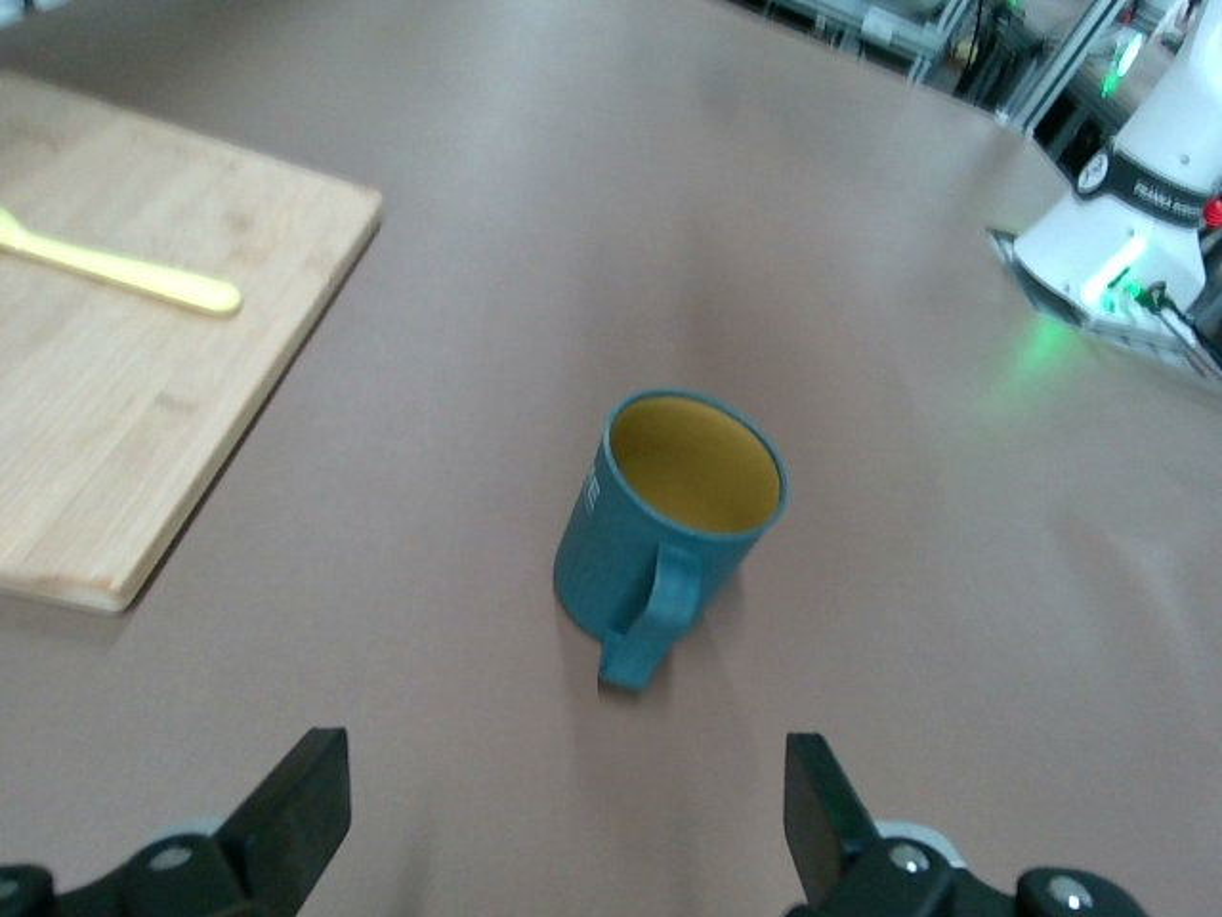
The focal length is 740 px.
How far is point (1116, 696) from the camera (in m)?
0.426
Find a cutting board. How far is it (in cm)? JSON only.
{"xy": [128, 392], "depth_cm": 33.3}
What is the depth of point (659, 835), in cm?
29.0
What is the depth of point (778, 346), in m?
0.570
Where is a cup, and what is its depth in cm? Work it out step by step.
Position in the image: (684, 482)
Edge pixels: (573, 620), (735, 412)
Apparent size = √((735 − 573)² + (620 − 412)²) = 264 px
Physical size ≈ 11.8 cm
Depth = focal length × physical size ÷ apparent size = 740 × 11.8 ÷ 264 = 33.1 cm
